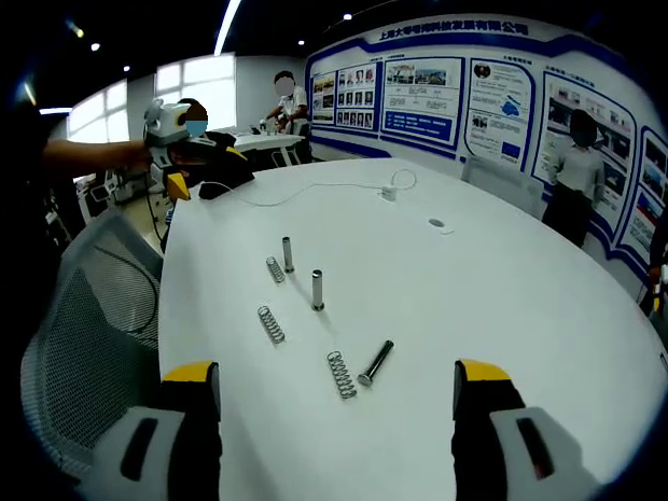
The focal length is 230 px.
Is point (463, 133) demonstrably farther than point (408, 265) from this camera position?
Yes

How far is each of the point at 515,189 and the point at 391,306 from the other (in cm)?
97.0

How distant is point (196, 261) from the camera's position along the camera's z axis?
364 mm

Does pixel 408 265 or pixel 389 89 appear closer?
pixel 408 265

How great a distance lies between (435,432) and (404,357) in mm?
97

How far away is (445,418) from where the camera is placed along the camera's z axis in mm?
159

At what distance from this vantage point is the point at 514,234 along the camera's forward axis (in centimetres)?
50.8

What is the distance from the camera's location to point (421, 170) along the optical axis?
101.1cm

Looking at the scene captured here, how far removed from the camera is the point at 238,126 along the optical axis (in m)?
3.736

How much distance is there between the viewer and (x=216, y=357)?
0.215 m

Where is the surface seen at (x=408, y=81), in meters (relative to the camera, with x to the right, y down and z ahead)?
(0.854, -1.979, 2.003)

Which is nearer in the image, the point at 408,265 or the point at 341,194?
the point at 408,265

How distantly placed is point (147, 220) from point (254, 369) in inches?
132.26

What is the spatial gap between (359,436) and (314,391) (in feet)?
0.212

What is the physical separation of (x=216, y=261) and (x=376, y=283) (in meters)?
0.277

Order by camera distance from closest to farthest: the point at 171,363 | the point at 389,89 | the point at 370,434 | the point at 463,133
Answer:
1. the point at 370,434
2. the point at 171,363
3. the point at 463,133
4. the point at 389,89

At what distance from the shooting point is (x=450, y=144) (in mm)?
1949

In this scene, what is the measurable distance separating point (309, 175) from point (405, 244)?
52.9 cm

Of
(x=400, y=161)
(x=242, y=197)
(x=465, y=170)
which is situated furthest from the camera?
(x=400, y=161)

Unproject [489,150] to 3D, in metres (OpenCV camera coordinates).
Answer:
(1.425, -0.942, 1.589)

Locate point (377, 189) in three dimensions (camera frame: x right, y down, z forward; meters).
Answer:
(0.139, -0.197, 0.702)

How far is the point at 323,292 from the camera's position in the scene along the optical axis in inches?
12.36

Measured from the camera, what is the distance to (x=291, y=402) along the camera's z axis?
0.182m
